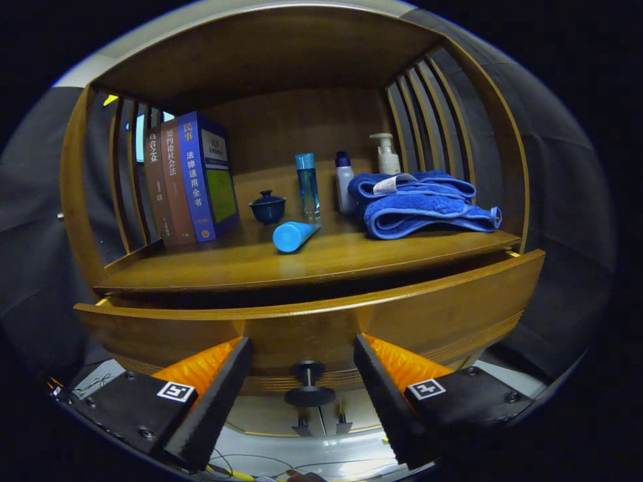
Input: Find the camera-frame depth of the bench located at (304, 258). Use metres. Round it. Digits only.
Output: 0.21
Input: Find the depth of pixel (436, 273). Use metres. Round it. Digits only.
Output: 0.18
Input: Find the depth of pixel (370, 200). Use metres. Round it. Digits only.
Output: 0.25
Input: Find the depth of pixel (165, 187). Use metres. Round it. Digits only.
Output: 0.30
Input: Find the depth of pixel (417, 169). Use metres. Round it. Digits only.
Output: 0.43
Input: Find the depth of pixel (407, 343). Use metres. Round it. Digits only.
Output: 0.13
